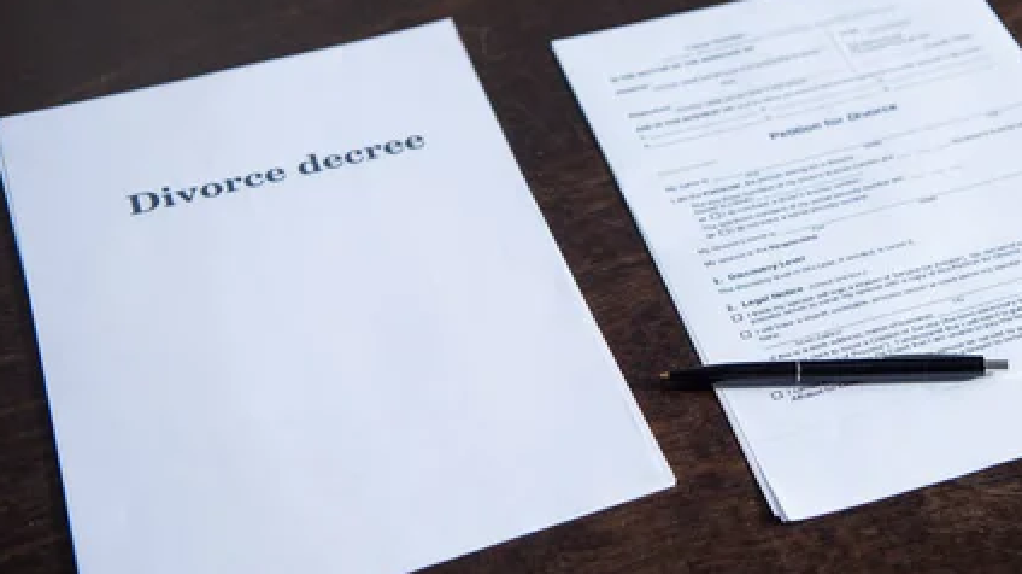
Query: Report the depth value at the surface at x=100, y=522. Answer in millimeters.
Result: 818 mm.
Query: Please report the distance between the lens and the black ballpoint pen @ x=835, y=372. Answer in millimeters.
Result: 868 mm.
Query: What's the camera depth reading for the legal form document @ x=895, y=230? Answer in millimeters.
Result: 926 mm.
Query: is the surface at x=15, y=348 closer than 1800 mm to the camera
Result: Yes.
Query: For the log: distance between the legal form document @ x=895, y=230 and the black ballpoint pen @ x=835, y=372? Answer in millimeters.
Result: 88 mm.
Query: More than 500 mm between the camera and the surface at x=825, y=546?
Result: Yes.
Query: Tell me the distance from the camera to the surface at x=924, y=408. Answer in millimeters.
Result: 865 mm.
